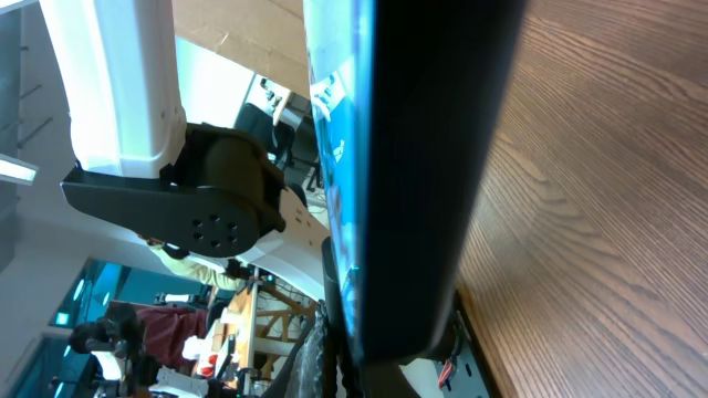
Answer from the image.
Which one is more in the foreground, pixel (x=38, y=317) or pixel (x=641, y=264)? Pixel (x=641, y=264) is in front.
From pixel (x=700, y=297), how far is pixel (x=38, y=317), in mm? Around 4734 millimetres.
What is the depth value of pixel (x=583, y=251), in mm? The depth is 388 millimetres.
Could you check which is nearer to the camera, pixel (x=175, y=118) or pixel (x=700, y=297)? The nearer one is pixel (x=175, y=118).
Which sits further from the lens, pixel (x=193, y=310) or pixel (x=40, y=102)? Pixel (x=40, y=102).
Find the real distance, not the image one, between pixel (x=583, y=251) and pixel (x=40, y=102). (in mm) Roughly 4612 millimetres.
